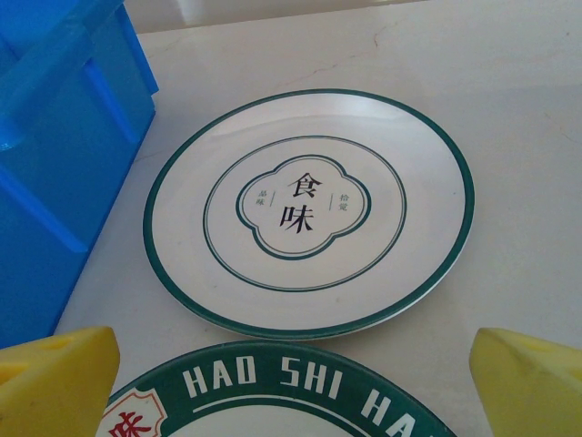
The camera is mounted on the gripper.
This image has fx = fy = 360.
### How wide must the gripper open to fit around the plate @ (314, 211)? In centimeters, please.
I'd put it at 17.2 cm.

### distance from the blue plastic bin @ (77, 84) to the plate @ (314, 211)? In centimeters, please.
I'd say 14.8 cm.

